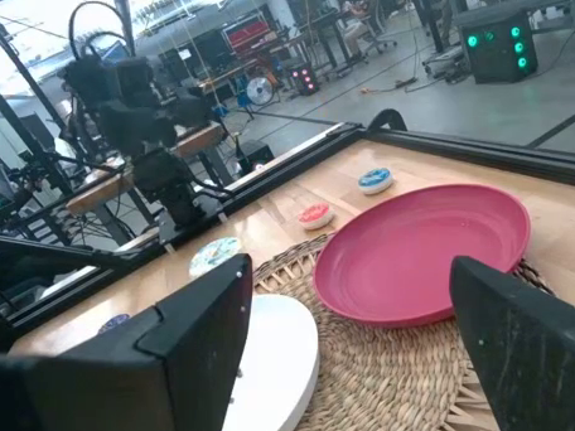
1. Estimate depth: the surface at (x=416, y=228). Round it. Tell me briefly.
About 0.42 m from the camera.
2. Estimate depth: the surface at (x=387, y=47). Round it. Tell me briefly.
About 4.09 m from the camera.
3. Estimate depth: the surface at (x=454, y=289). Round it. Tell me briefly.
About 0.10 m from the camera.
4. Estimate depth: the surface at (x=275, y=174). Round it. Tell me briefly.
About 0.80 m from the camera.
